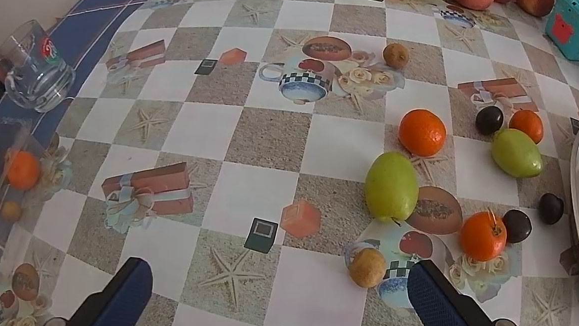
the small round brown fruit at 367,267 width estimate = 2.6 centimeters.
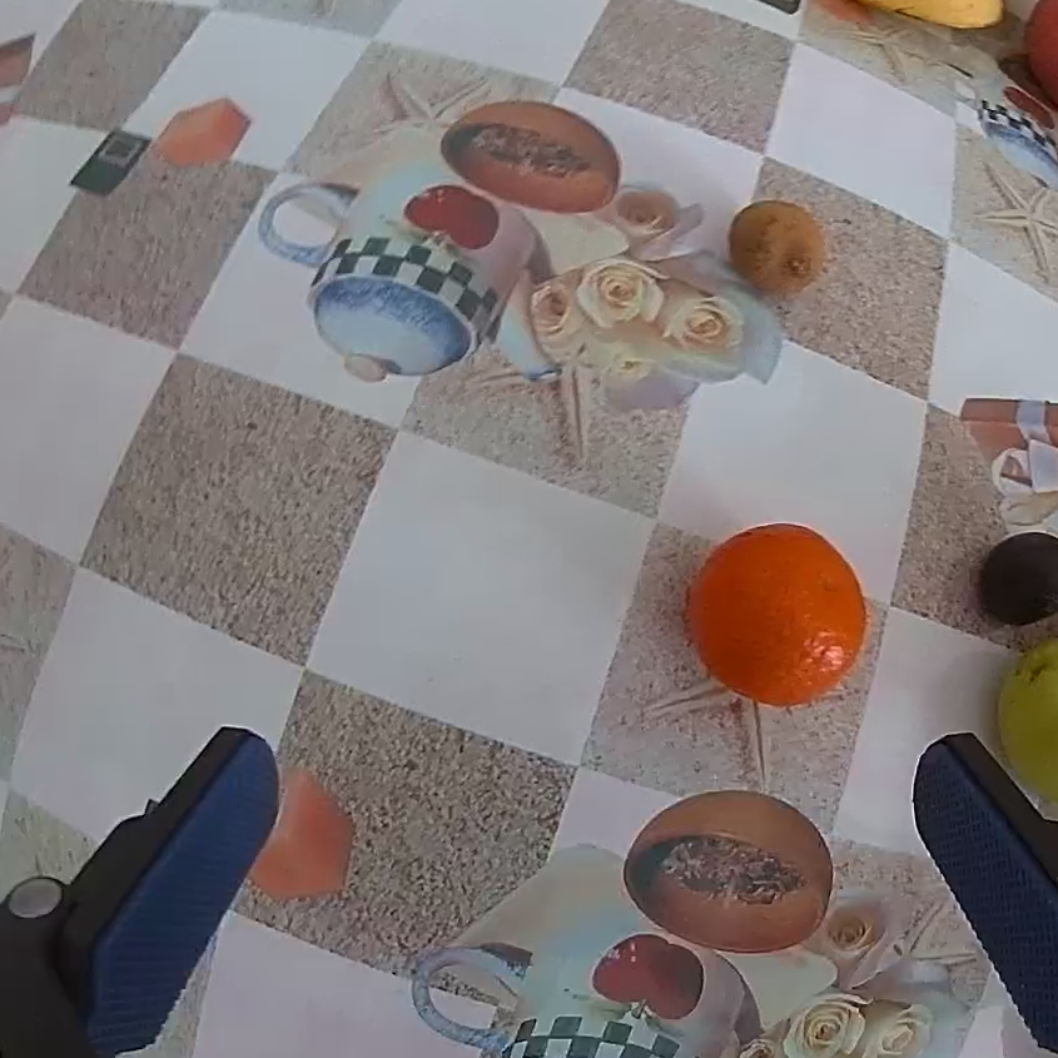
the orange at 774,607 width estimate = 3.7 centimeters.
